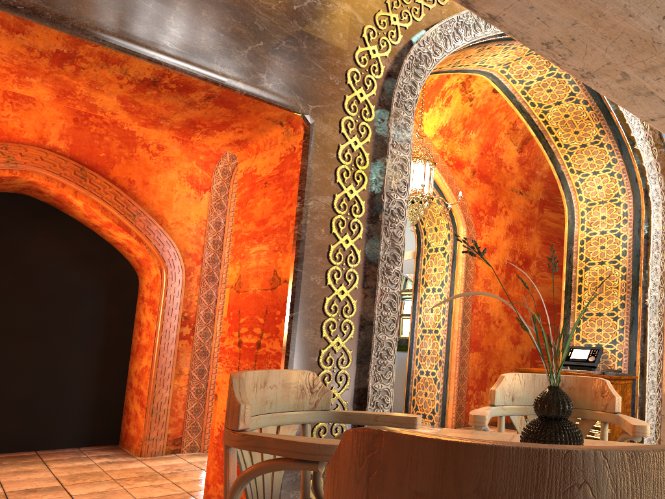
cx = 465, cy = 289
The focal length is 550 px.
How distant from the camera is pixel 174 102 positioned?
3449 mm

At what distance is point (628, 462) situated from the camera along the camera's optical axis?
0.74 meters

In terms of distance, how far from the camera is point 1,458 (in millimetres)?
5344

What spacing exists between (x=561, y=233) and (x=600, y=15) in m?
8.99

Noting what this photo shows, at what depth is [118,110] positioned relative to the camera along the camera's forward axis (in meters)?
3.63

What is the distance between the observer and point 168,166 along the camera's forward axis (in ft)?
19.5

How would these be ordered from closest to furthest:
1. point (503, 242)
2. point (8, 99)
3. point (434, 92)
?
point (8, 99) → point (434, 92) → point (503, 242)

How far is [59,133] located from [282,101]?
3298mm

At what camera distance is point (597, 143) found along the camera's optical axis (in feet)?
21.7

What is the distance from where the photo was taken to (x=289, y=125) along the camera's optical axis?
3.69m

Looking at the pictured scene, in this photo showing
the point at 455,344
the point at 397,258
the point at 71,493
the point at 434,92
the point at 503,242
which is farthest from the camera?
the point at 503,242

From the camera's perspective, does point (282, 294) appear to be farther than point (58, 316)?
No

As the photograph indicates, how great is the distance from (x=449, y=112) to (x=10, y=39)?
20.2ft

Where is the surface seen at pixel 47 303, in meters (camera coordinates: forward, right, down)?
(5.83, -4.40, 0.15)

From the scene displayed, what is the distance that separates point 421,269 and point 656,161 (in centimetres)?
430

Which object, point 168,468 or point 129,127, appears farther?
point 129,127

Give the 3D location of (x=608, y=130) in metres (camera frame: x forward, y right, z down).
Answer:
(6.40, 1.62, -1.84)

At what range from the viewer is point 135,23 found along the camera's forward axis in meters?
2.90

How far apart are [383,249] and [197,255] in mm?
3303

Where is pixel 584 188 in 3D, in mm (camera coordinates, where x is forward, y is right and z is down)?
(7115, 1508, -1291)

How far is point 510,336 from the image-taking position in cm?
967

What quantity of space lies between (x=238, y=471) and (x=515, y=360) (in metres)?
6.51

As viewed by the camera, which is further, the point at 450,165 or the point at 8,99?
the point at 450,165
